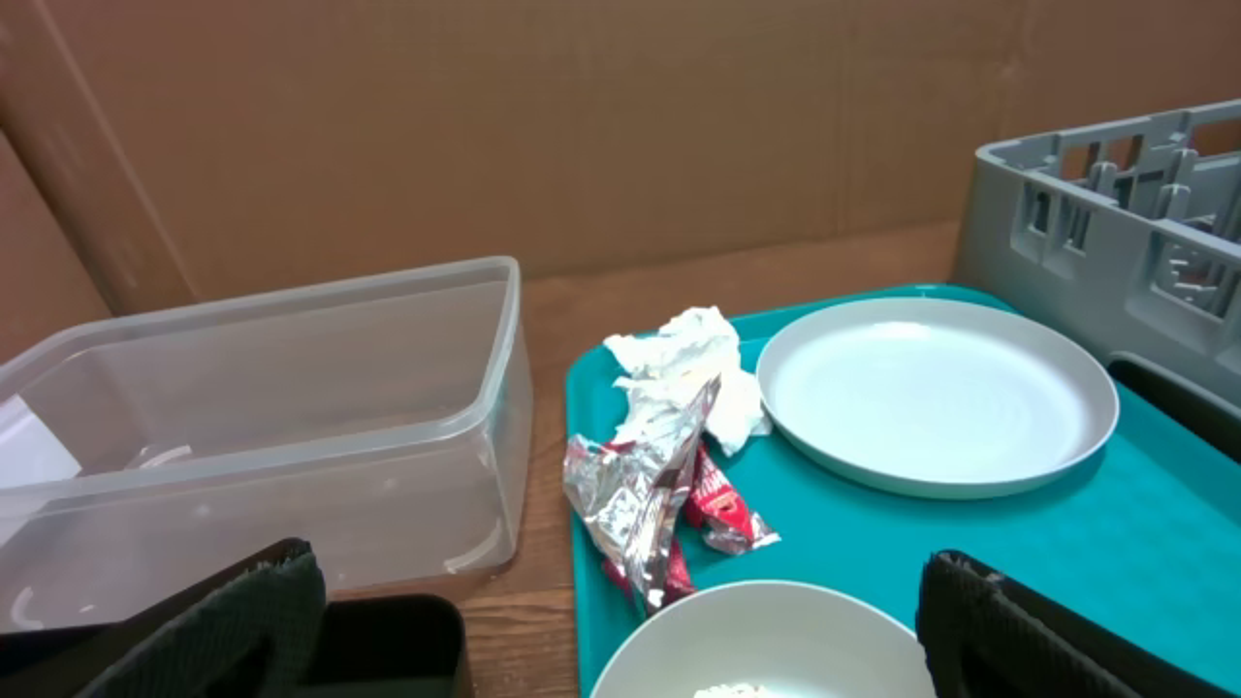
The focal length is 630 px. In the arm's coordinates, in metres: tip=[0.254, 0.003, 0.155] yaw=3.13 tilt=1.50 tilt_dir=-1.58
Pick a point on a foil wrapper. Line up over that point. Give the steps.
Foil wrapper: pixel (627, 477)
Where the gripper would land: below the picture
Offset right in the picture ≈ -0.012 m
Offset up in the picture ≈ 0.156 m
Picture right, in the arm's axes = (cos(yaw), sin(yaw)) = (cos(3.13), sin(3.13)) = (-1.000, 0.012)
Picture up, in the arm's axes = (-sin(yaw), cos(yaw)) = (-0.012, -1.000)
Move = offset right * picture right + offset up * picture up = -0.012 * (-1.000, 0.012) + 0.156 * (-0.012, -1.000) = (0.010, -0.156) m
New position = tip + move = (0.254, 0.003) + (0.010, -0.156) = (0.264, -0.153) m
Length of the move = sqrt(0.010^2 + (-0.156)^2) = 0.156 m
Lined up to begin with (within 0.02 m)? 0.156 >= 0.02, so no
